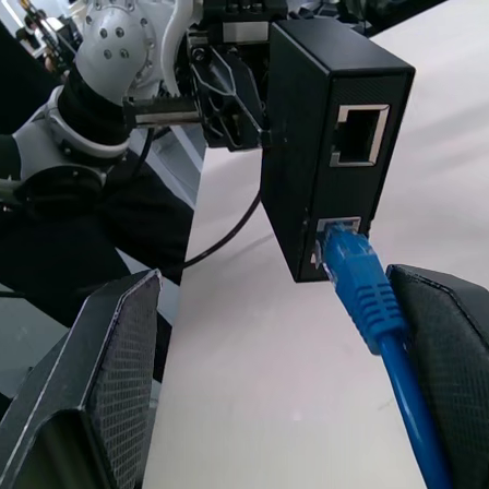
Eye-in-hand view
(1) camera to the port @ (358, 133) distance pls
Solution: 9.8 cm
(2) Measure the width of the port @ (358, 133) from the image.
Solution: 1.1 cm
